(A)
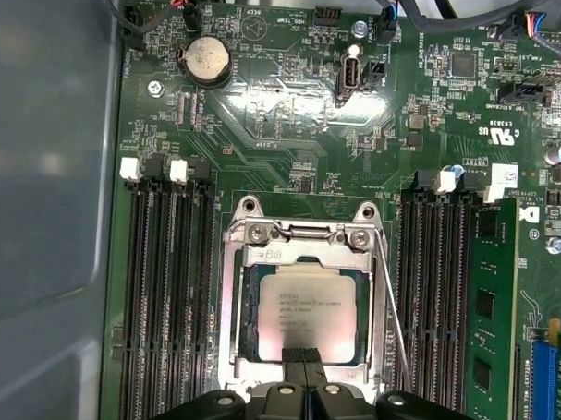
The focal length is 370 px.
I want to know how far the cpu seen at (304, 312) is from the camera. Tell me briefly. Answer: Depth: 0.160 m.
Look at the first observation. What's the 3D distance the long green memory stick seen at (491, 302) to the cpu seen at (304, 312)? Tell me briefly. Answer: Looks like 0.078 m.
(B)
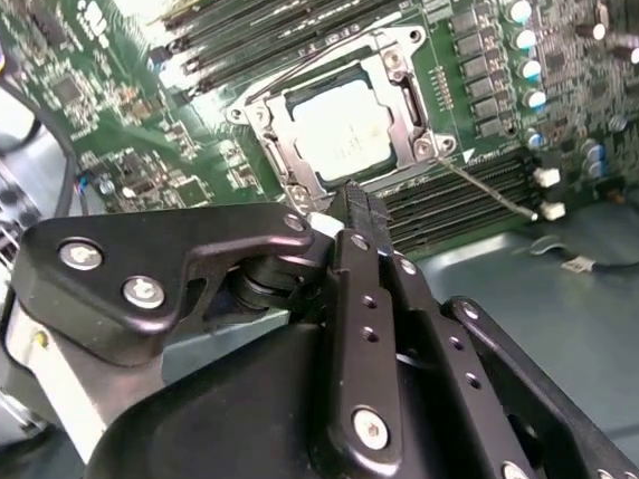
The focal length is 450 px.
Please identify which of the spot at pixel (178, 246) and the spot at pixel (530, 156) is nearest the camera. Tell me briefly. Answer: The spot at pixel (178, 246) is in front.
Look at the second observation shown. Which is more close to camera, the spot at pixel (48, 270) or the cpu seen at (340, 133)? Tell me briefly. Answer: The spot at pixel (48, 270) is the nearer one.
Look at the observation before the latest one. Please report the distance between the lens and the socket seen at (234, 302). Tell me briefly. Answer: Estimated at 0.167 m.
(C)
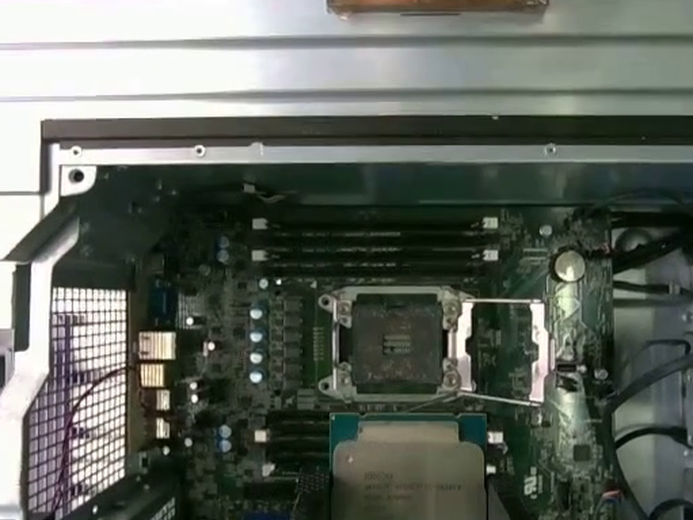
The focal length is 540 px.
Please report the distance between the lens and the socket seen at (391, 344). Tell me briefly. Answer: Maybe 0.351 m.
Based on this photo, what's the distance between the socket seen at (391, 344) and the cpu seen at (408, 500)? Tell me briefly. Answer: Approximately 0.205 m.
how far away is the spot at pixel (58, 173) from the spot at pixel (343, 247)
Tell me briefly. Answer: I'd say 0.179 m.
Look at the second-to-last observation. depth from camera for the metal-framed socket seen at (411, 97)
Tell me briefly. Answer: 0.215 m from the camera.
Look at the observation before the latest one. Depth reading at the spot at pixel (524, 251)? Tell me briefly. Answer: 0.238 m or so.
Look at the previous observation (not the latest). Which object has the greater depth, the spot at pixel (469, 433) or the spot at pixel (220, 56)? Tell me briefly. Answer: The spot at pixel (220, 56) sits farther back.
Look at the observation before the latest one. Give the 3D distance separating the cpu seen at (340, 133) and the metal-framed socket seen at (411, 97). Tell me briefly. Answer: I'd say 0.038 m.
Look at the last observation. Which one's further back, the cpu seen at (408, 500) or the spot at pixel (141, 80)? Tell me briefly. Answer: The spot at pixel (141, 80) is the farther one.
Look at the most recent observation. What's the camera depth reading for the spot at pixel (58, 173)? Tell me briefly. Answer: Somewhere near 0.221 m.
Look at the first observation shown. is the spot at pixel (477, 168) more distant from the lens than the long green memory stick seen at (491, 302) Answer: yes
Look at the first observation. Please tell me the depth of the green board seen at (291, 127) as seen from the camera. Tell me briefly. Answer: Roughly 0.173 m.
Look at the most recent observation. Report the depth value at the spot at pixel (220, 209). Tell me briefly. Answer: It's roughly 0.365 m from the lens.
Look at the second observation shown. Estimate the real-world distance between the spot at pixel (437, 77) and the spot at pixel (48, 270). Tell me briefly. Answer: 0.194 m or so.
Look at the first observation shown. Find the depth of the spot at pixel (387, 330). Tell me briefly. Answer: Estimated at 0.169 m.
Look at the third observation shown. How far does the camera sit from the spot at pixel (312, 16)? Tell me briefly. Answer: Approximately 0.396 m.
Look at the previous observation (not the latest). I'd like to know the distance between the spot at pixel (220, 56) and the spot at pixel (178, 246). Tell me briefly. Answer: 0.153 m
